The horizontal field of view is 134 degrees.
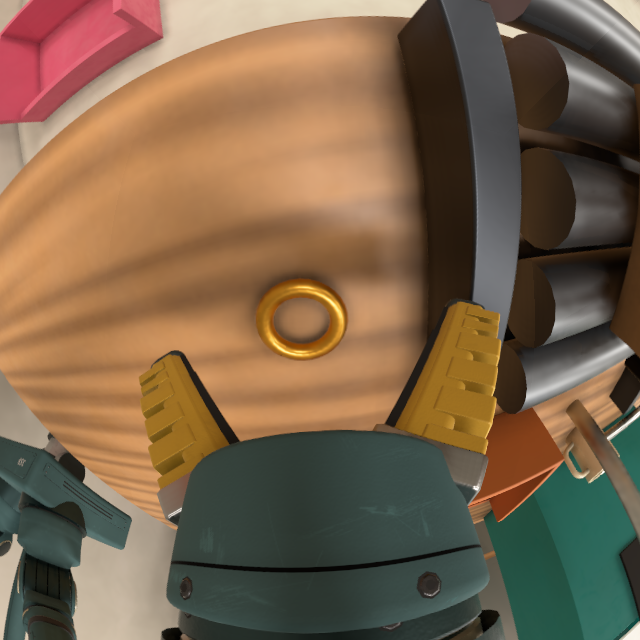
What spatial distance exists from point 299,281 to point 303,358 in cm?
5.4

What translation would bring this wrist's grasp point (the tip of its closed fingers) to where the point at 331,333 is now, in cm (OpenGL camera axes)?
(1.0, 0.7, -5.7)

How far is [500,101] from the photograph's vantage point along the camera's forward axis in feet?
0.22

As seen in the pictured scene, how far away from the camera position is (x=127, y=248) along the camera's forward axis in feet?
0.47

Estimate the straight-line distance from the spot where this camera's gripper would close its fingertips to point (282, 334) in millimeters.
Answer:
72

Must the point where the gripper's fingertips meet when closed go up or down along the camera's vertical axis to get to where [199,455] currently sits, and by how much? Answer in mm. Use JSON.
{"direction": "down", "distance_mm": 20}

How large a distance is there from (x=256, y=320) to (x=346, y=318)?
56 mm

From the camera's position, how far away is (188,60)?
0.293 feet

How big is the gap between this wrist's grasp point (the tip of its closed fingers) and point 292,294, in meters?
0.05

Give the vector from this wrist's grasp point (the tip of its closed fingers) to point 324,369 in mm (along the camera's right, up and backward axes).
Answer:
(6, -22, -86)

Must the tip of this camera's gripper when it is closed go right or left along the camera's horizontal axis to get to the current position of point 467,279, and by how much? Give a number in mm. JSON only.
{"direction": "right", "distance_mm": 71}

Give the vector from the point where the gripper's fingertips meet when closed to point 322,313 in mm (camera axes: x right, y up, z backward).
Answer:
(4, 19, -61)

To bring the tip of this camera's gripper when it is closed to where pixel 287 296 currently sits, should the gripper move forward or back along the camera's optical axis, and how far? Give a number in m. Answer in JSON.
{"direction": "forward", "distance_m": 0.040}

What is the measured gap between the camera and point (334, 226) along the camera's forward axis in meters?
0.15

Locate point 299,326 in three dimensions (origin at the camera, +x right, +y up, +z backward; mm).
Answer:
(-14, -4, -182)

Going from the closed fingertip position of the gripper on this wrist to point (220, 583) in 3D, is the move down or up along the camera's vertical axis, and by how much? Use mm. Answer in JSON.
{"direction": "down", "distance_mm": 20}

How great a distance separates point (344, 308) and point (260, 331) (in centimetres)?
5.5

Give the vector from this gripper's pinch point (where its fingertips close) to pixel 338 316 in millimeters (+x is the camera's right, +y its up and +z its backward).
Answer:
(14, 17, -48)

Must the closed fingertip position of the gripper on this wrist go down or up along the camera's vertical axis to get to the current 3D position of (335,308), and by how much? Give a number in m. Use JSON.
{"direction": "up", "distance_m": 0.022}

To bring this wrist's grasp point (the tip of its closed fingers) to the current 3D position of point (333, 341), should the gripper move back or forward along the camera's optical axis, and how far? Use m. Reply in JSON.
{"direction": "forward", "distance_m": 0.058}
